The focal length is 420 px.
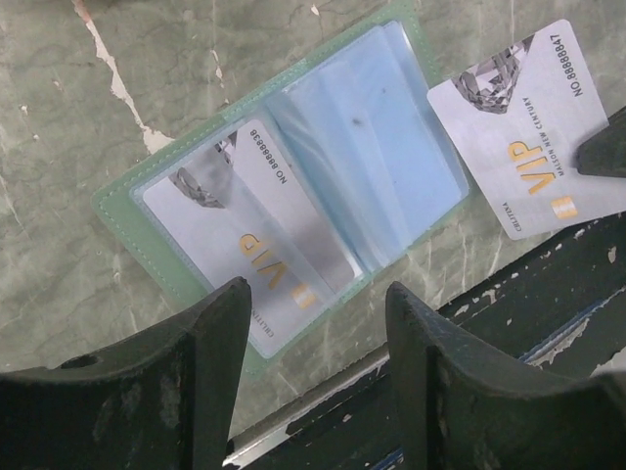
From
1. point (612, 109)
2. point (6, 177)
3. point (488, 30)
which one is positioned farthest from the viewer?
point (612, 109)

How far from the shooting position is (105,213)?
0.532ft

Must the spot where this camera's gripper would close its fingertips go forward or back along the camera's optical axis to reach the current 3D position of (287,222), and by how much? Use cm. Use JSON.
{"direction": "forward", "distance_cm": 3.2}

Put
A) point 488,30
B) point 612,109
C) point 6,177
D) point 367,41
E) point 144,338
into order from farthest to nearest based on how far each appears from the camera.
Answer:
point 612,109, point 488,30, point 367,41, point 6,177, point 144,338

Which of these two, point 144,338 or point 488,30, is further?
point 488,30

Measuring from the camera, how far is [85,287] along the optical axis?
16.5 centimetres

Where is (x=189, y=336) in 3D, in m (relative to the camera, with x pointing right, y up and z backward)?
(-0.027, -0.022, -0.093)

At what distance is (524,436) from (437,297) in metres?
0.191

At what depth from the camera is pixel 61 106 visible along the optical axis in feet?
0.497

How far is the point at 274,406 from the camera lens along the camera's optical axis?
0.206 meters

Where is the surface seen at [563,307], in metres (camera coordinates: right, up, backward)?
(0.170, -0.049, -0.275)

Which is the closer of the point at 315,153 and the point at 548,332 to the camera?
the point at 315,153

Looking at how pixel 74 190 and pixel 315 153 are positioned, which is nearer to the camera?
pixel 74 190

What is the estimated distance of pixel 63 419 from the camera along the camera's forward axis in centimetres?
5.0

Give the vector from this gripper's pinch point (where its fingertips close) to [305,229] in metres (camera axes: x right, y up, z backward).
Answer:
(-0.005, 0.021, -0.036)

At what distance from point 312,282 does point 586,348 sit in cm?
22.4

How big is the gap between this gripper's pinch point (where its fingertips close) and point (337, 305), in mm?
58

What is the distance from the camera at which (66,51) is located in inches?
5.86

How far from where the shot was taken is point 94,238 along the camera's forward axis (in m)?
0.163

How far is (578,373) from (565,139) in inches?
8.24

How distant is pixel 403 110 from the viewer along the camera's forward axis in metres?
0.191

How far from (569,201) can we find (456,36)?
98 millimetres

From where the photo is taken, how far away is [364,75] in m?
0.179

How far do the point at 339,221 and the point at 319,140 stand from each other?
3.7cm

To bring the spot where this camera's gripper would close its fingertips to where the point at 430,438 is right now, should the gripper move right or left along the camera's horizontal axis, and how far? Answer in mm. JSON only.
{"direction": "right", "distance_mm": 21}

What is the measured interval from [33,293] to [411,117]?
0.557 ft

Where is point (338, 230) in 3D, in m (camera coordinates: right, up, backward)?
(0.012, 0.002, -0.191)
